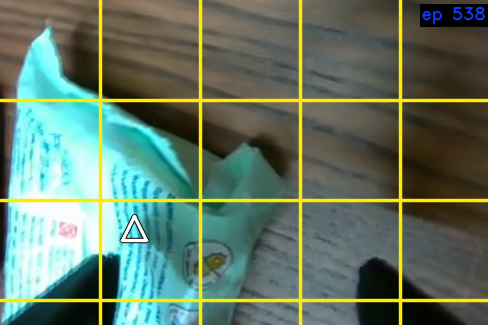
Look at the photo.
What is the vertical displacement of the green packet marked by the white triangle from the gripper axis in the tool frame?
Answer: 0.6 cm up
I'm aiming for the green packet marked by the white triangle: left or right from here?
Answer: Left
